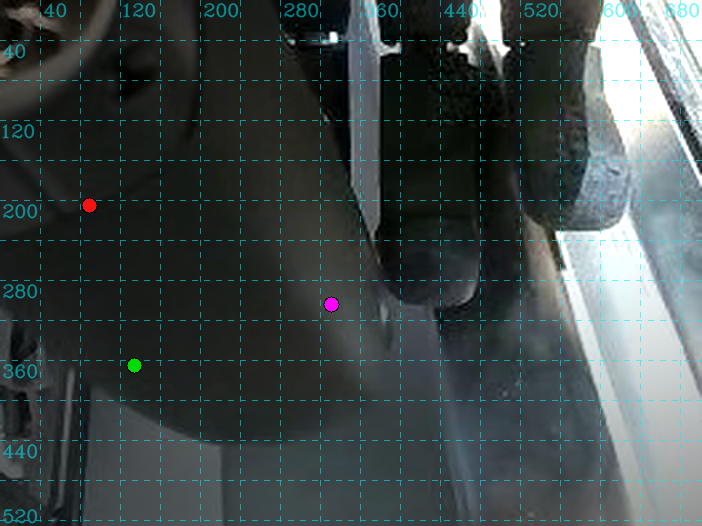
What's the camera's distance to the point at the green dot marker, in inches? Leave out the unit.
3.0
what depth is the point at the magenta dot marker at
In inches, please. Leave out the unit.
3.3
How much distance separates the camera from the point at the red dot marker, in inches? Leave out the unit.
2.3
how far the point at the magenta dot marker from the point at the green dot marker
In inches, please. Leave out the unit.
0.8
